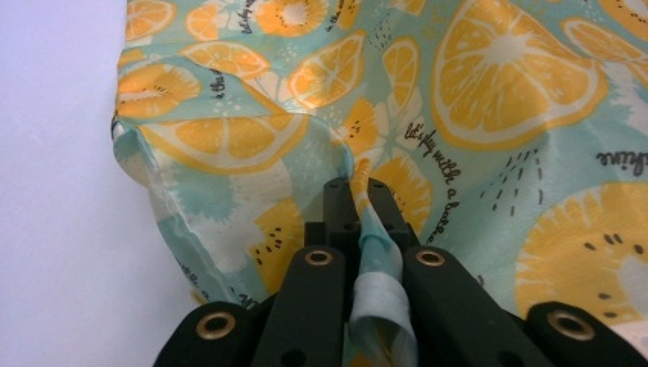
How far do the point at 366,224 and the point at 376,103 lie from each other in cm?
9.6

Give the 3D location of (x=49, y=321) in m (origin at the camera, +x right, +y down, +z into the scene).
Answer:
(-0.106, 0.053, 0.128)

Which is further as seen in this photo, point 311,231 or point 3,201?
point 3,201

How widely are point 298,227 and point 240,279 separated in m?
0.028

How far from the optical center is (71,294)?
0.133 metres

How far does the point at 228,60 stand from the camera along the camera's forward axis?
18.9 centimetres

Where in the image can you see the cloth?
(476, 100)

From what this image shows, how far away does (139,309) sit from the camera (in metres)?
0.129

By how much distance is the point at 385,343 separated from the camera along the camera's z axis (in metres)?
0.067

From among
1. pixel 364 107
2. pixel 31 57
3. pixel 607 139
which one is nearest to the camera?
pixel 607 139

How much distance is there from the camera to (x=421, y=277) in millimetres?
67

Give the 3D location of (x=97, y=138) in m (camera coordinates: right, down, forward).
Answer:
(-0.118, -0.024, 0.172)

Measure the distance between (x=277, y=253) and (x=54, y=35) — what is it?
0.743 feet

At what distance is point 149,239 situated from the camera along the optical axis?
0.472 feet

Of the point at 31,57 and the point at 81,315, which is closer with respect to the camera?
the point at 81,315

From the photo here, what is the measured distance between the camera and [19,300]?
13.2 cm

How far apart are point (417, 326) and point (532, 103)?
0.088m

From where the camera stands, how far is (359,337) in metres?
0.067
